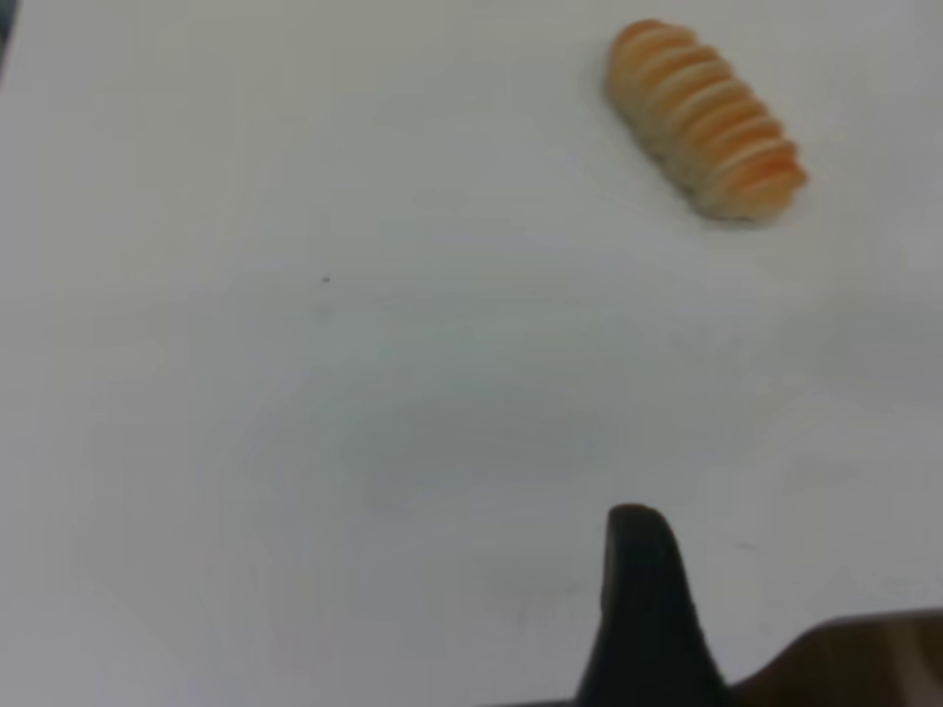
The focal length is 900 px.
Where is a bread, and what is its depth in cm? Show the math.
Position in the image: (696, 117)
Edges: (623, 32), (779, 213)
Apparent span = sqrt((779 - 623)^2 + (213 - 32)^2) = 239 px
Physical span ≈ 14.4 cm
Depth = focal length * physical span / apparent span = 900 * 14.4 / 239 = 54.2 cm
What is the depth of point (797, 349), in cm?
47.8
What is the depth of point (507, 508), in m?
0.442
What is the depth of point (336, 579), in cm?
42.8
